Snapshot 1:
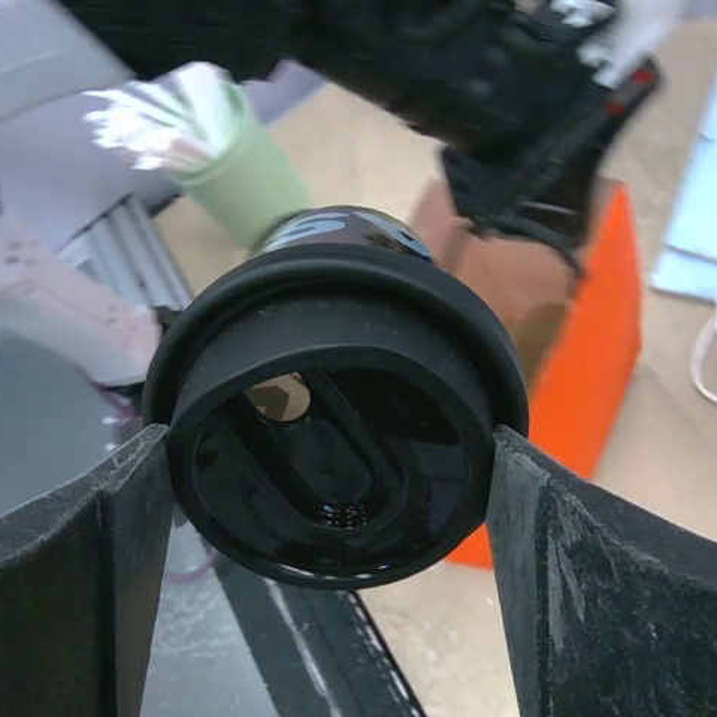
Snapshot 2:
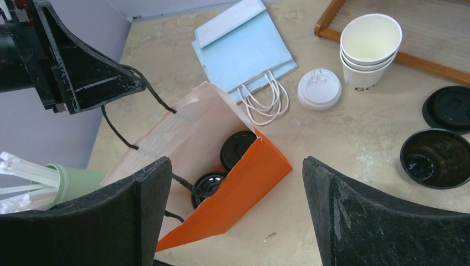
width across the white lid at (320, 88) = 4 in
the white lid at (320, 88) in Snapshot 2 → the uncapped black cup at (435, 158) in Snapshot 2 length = 9 in
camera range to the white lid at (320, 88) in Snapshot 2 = 20 in
